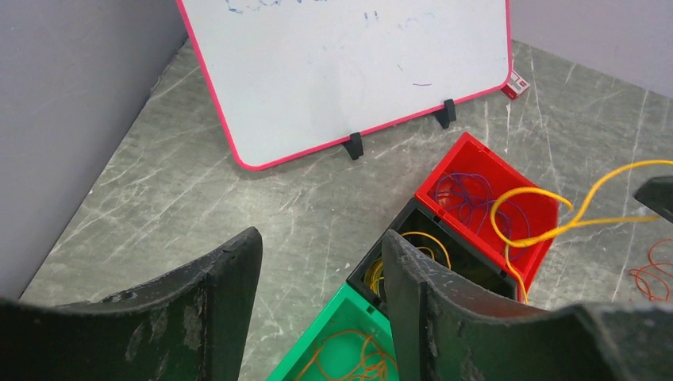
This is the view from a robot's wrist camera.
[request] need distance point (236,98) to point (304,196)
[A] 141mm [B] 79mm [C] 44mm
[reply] A
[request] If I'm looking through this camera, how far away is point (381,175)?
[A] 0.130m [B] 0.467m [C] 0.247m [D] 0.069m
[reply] B
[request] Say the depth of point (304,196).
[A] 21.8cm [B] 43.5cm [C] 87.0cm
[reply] B
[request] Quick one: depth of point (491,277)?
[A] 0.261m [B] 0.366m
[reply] B
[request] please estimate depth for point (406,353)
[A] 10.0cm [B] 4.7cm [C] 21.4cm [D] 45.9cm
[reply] A
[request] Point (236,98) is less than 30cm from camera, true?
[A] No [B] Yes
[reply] A
